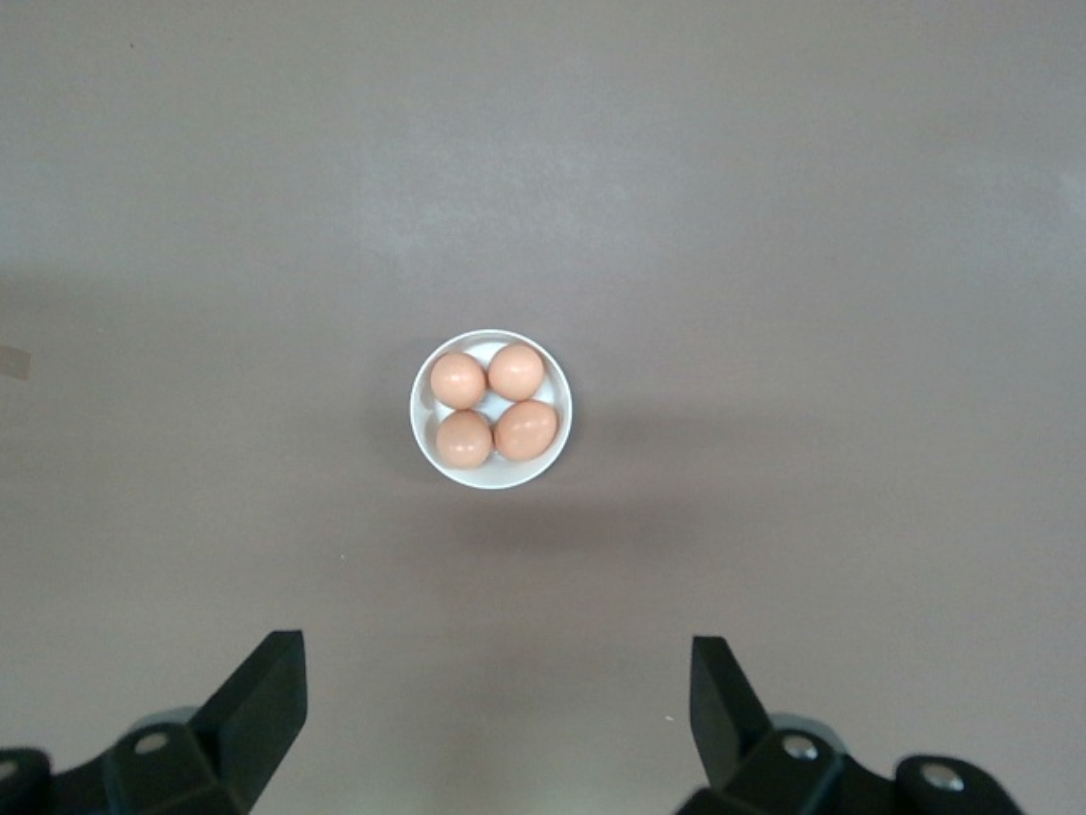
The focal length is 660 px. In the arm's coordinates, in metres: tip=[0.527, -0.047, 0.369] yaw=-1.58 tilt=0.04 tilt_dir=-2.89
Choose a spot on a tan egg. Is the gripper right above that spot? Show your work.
Tan egg: pixel (526, 428)
Going straight down, the gripper lands at: (524, 423)
Gap right in the picture ≈ 0.002 m
Gap up in the picture ≈ -0.004 m
Picture right, in the arm's axes = (cos(yaw), sin(yaw)) = (cos(-1.58), sin(-1.58)) = (-0.009, -1.000)
Picture up, in the arm's axes = (-sin(yaw), cos(yaw)) = (1.000, -0.009)
Move = gap right × picture right + gap up × picture up = 0.002 × (-0.009, -1.000) + (-0.004) × (1.000, -0.009) = (-0.004, -0.002) m
Goal = tip + move = (0.527, -0.047) + (-0.004, -0.002) = (0.523, -0.049) m
Length of the move = √((-0.004)² + (-0.002)²) = 0.004 m
Lined up (within 0.02 m)? 0.004 < 0.02, so yes
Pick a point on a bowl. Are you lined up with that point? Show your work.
Bowl: pixel (499, 474)
Going straight down, the gripper lands at: (524, 423)
Gap right in the picture ≈ -0.020 m
Gap up in the picture ≈ -0.040 m
Picture right, in the arm's axes = (cos(yaw), sin(yaw)) = (cos(-1.58), sin(-1.58)) = (-0.009, -1.000)
Picture up, in the arm's axes = (-sin(yaw), cos(yaw)) = (1.000, -0.009)
Move = gap right × picture right + gap up × picture up = -0.020 × (-0.009, -1.000) + (-0.040) × (1.000, -0.009) = (-0.040, 0.020) m
Goal = tip + move = (0.527, -0.047) + (-0.040, 0.020) = (0.487, -0.027) m
Length of the move = √((-0.040)² + 0.020²) = 0.045 m
Lined up (within 0.02 m)? 0.045 ≥ 0.02, so no
